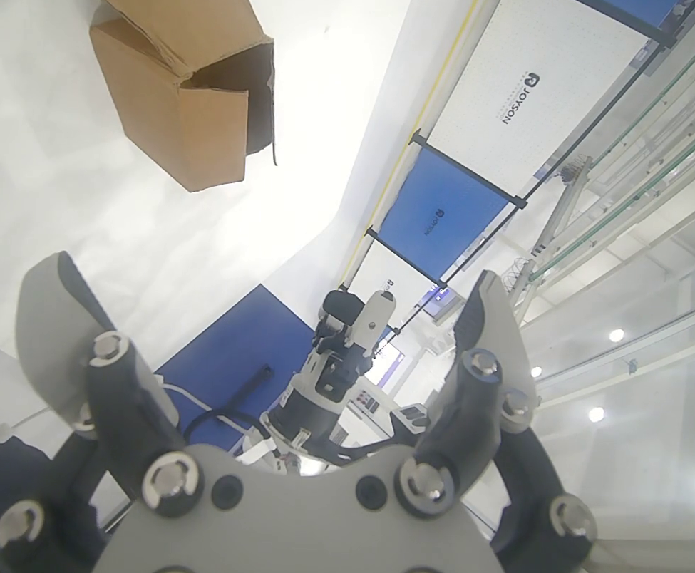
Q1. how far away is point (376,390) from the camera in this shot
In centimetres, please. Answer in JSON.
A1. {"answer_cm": 691.0}

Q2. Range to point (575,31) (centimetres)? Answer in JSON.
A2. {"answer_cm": 219.8}

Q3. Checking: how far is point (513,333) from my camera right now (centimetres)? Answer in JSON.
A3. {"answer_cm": 10.5}

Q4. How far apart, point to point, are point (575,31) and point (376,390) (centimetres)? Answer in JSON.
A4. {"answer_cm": 607.1}

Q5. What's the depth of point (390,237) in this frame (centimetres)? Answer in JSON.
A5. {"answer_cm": 433.6}

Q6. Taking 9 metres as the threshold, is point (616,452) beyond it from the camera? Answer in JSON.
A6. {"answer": false}

